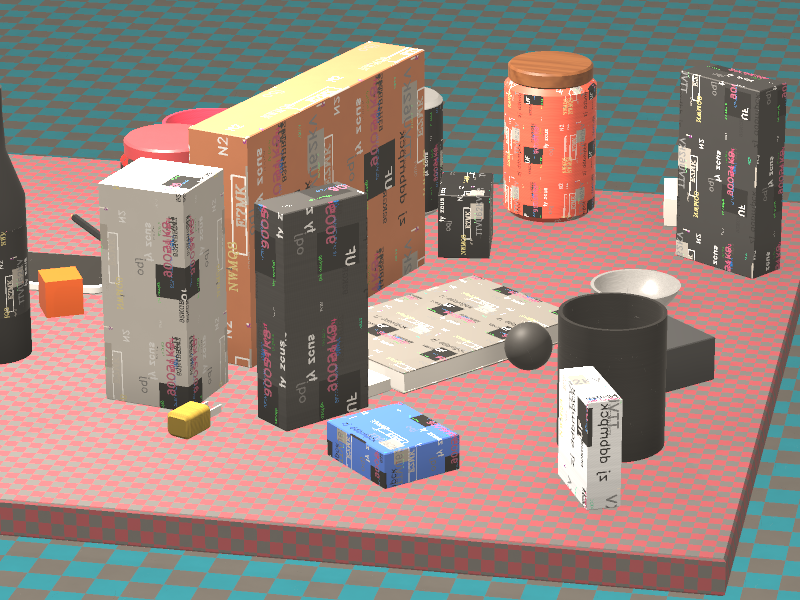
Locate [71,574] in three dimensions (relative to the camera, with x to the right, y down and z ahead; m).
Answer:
(-0.410, 0.342, 4.145)

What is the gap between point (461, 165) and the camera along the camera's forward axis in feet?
18.610

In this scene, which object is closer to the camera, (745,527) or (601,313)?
(601,313)

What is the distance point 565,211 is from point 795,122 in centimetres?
287.9

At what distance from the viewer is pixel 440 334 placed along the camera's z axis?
276.5cm

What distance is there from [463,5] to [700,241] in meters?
3.700

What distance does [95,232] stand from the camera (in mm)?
3046

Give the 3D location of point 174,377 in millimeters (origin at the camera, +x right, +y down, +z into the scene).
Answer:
(-180, 62, 2649)

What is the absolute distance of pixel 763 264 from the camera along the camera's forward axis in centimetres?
294.5

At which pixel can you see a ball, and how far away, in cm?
(528, 346), 271.5 cm

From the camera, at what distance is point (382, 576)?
13.570ft

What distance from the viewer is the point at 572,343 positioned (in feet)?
8.329

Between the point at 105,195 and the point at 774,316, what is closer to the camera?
the point at 105,195

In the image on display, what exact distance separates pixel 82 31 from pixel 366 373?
3901 millimetres

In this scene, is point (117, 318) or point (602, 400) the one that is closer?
point (602, 400)

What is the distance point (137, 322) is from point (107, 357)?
45 mm

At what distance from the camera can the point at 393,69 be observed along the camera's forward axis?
2.868 metres

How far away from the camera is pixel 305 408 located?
8.603ft

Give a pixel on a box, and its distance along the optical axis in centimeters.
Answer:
[163, 282], 262.4 centimeters
